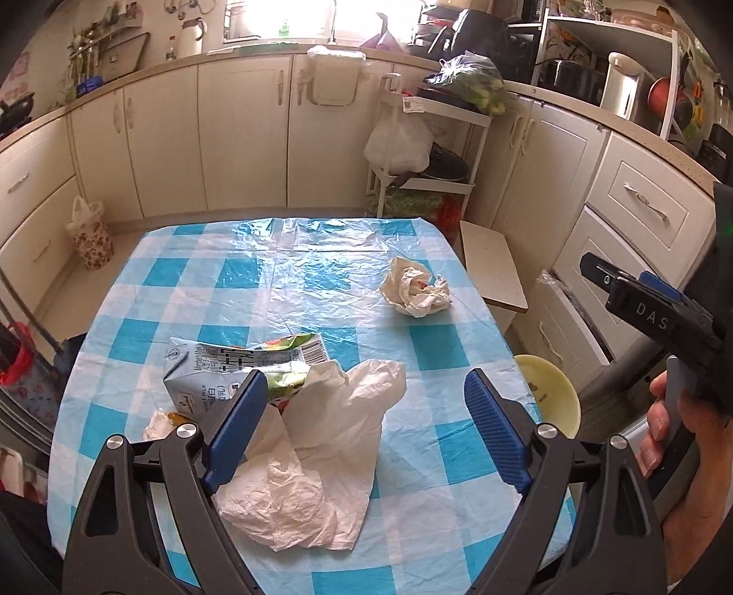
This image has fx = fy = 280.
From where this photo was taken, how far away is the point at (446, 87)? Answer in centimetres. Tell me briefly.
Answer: Around 66.8 centimetres.
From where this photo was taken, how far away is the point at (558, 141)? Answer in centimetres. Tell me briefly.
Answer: Around 56.5 centimetres.
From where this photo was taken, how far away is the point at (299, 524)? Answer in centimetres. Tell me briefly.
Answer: Around 13.9 centimetres.
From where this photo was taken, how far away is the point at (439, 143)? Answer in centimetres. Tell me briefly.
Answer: Around 100.9 centimetres.
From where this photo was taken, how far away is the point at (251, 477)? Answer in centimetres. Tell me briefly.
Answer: Around 15.5 centimetres.
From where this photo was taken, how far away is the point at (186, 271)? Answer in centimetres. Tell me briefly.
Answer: Around 31.3 centimetres.
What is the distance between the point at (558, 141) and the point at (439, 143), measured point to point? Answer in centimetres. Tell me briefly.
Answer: roughly 54.0 centimetres
